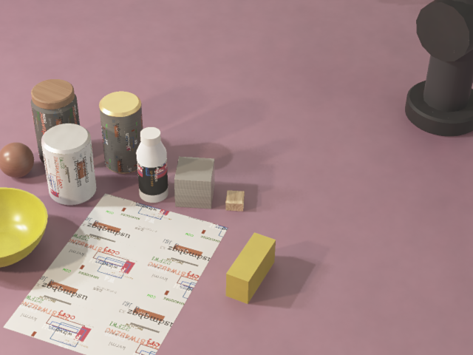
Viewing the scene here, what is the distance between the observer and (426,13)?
1463mm

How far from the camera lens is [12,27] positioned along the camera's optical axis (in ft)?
5.963

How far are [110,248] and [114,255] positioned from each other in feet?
0.051

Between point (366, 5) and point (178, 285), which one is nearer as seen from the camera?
point (178, 285)

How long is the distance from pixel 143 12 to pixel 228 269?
760 mm

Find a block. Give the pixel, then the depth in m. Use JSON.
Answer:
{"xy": [194, 183], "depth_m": 1.378}

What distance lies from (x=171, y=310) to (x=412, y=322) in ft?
1.084

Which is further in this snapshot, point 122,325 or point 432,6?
point 432,6

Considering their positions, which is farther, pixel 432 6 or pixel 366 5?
pixel 366 5

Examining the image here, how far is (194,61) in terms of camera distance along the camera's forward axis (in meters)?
1.732

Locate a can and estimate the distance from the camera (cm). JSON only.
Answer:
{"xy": [121, 130], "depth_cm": 141.1}

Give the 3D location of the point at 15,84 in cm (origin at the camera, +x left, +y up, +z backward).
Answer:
(40.8, 17.1, -166.3)

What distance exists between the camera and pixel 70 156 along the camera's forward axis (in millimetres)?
1345

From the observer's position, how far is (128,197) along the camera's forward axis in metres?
1.427

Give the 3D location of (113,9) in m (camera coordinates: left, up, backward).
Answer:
(0.256, 0.348, -1.878)

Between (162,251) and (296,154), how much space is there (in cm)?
31.5

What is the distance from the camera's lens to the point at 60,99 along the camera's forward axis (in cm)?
139.9

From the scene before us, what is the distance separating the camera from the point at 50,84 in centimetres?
143.0

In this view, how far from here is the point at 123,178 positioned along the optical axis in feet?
4.799
